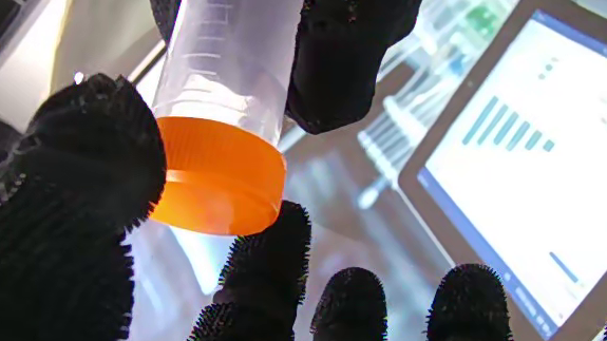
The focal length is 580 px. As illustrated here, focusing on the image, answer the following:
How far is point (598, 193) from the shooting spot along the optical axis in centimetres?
66.6

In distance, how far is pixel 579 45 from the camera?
79.3 centimetres

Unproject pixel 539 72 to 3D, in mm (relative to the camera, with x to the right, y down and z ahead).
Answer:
(324, -133, 812)

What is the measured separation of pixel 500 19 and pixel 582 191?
0.340m

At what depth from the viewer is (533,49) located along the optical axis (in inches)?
32.95

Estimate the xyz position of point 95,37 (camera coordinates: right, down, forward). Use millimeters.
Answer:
(-618, -391, 1744)

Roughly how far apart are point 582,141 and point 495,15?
0.290m

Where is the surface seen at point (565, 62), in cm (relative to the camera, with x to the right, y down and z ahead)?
(34.9, -14.2, 79.1)

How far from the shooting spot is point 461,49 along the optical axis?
92.2 centimetres

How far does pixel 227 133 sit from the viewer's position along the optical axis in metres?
0.115

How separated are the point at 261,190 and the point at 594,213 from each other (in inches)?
25.13

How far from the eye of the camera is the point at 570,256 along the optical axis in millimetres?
646

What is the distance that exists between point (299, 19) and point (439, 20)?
903 mm

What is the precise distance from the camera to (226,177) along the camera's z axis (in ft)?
0.370

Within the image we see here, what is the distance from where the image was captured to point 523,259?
679mm

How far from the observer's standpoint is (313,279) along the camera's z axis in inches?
33.87
